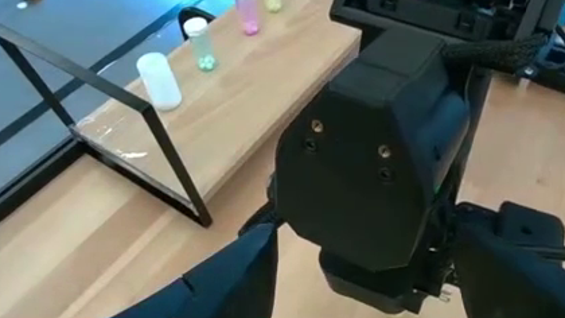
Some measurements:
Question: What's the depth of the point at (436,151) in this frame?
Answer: 14.7 cm.

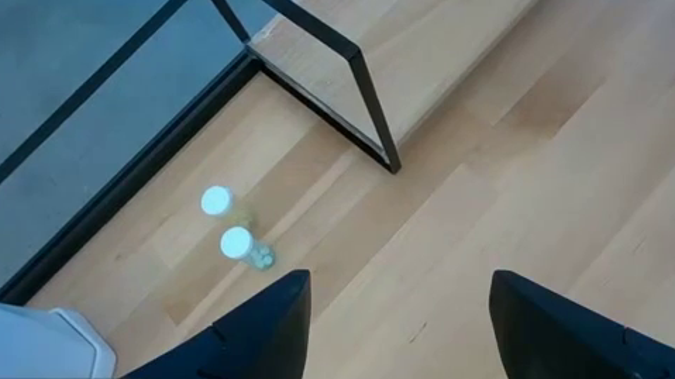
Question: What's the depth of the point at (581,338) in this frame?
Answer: 6.8 cm.

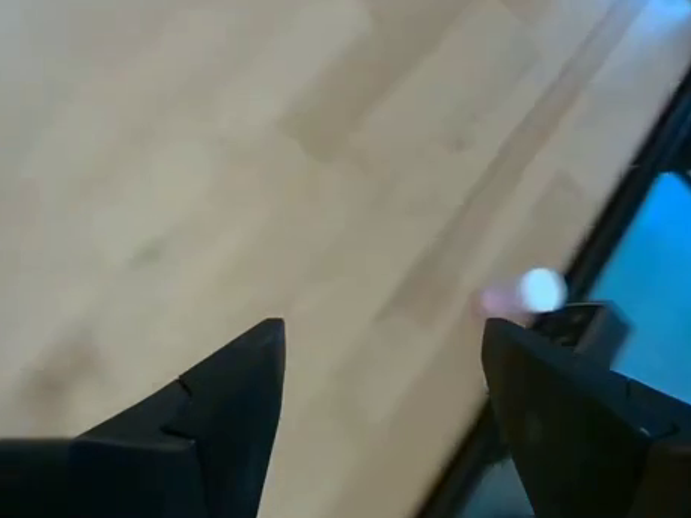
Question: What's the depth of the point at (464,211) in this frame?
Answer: 36.4 cm.

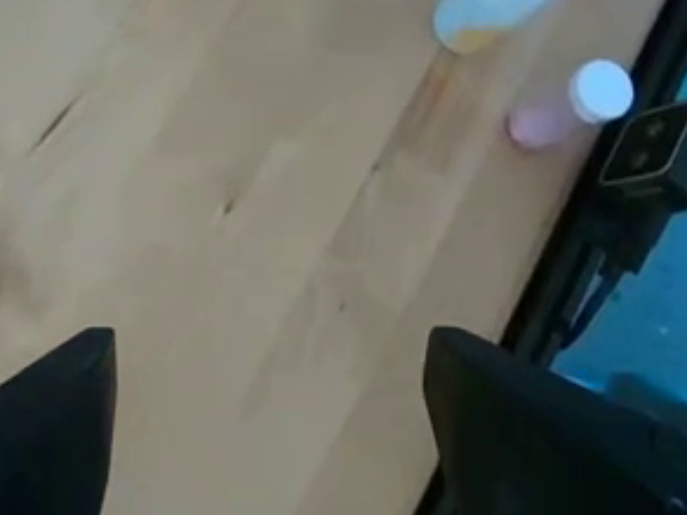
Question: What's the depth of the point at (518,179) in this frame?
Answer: 40.6 cm.

